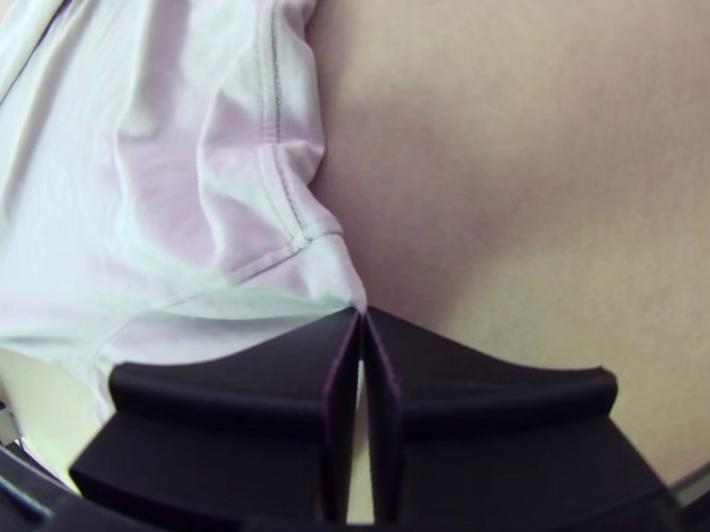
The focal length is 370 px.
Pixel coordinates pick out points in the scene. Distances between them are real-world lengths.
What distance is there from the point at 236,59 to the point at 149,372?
0.128 m

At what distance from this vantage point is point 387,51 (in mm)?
122

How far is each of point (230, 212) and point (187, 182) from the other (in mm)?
31

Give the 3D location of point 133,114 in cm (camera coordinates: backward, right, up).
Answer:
(-14.0, -10.7, 6.9)

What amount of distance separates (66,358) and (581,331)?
0.326 meters

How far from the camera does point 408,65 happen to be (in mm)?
121

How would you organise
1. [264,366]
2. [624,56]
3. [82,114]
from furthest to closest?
[82,114]
[624,56]
[264,366]

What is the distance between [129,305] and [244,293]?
8.6 cm

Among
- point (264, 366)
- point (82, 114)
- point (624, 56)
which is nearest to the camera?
point (264, 366)

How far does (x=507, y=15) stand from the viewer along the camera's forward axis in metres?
0.107

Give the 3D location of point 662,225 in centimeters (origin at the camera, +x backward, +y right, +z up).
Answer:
(-10.8, 12.5, 1.1)

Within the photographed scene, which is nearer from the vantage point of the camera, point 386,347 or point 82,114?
point 386,347

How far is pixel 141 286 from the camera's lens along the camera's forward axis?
0.162 meters

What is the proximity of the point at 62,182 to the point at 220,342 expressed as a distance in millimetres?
162

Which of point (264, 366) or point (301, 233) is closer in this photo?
point (264, 366)

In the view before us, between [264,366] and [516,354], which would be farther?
[516,354]

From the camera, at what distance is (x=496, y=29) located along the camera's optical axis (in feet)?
0.359

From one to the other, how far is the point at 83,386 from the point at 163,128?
0.723ft

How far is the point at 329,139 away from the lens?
0.136 m

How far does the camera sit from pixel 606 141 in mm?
108

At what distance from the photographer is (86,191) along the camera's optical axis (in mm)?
170

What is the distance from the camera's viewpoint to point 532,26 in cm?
10.5

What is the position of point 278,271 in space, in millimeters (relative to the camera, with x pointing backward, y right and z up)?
(-131, -28, -2)
